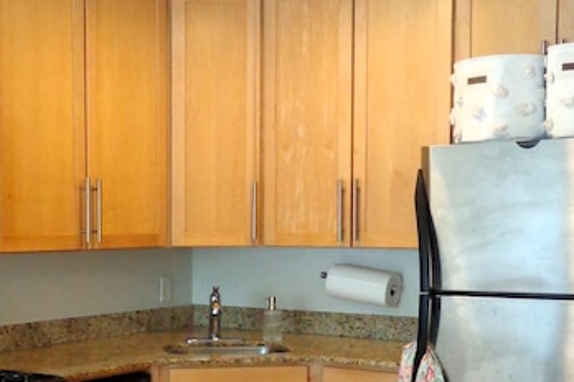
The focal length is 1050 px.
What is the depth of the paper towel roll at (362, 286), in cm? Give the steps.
Edges: (322, 278), (401, 292)
Physical span: about 32.7 cm
Span in pixels = sqrt((401 - 322)^2 + (292 - 278)^2) = 80 px
Depth = focal length * physical span / span in pixels = 1050 * 32.7 / 80 = 429.2 cm
